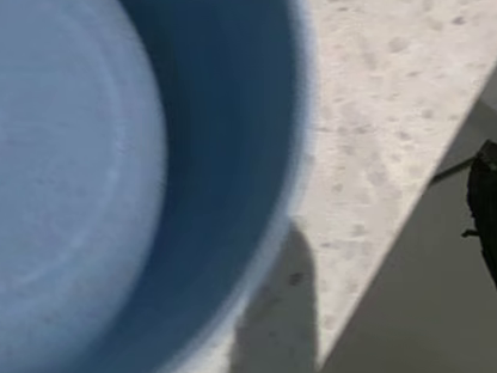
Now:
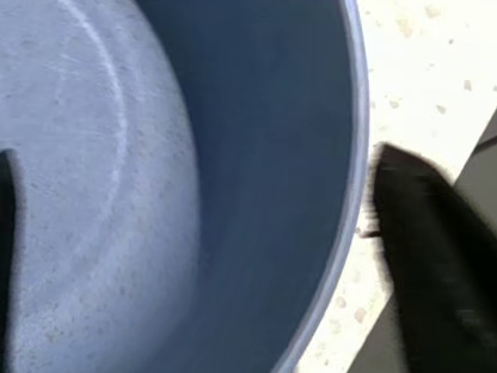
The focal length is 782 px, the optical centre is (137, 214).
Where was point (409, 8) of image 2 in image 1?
[374, 44]
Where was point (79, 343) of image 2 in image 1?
[69, 344]
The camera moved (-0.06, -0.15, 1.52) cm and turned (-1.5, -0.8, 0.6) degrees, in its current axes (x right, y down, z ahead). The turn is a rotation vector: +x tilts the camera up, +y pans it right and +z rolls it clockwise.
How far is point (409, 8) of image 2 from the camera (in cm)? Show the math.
In image 1: (374, 44)
Lens distortion: small
Corrected for the turn = (374, 44) rotated by (1.5, 0.8, -0.6) degrees = (386, 19)
Shift in x = 386 − 409 = -23 px
Pixels from centre = 386 − 137 = 249 px
Depth = (focal length × move right − pixels from centre × move ahead) ÷ shift = (782 × (-0.06) − 249 × 1.52) ÷ (-23) = (-46.92 − 378.48) ÷ (-23) = -425.4 ÷ (-23) = 18.5 cm
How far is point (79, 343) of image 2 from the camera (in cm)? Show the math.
In image 1: (69, 344)
Lens distortion: small
Corrected for the turn = (69, 344) rotated by (1.5, 0.8, -0.6) degrees = (81, 324)
Shift in y = 324 − 343 = -19 px
Pixels from centre = 324 − 214 = 110 px
Depth = (focal length × move down − pixels from centre × move ahead) ÷ shift = (782 × (-0.15) − 110 × 1.52) ÷ (-19) = (-117.3 − 167.2) ÷ (-19) = -284.5 ÷ (-19) = 15.0 cm
